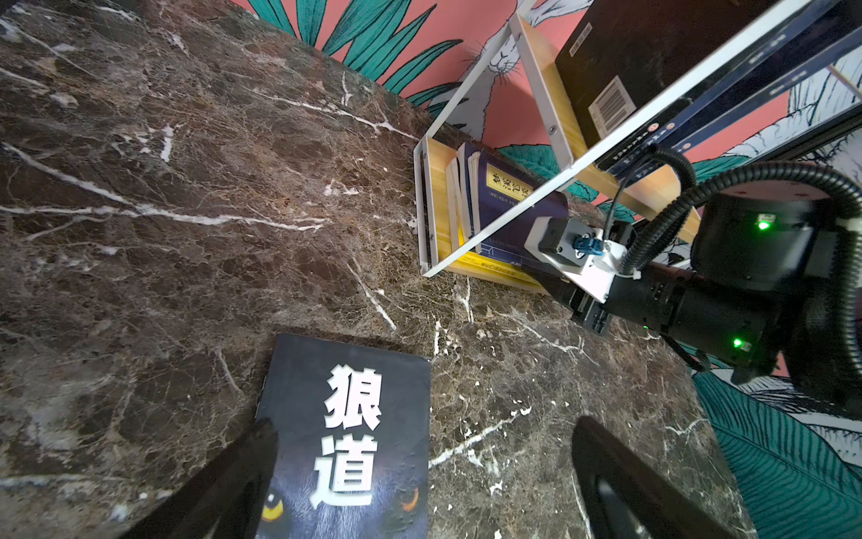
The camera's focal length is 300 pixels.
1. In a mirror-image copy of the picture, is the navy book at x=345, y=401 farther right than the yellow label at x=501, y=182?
Yes.
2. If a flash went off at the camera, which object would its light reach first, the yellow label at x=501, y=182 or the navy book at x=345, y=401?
The navy book.
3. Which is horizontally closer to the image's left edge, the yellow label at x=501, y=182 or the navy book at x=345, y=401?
The navy book.
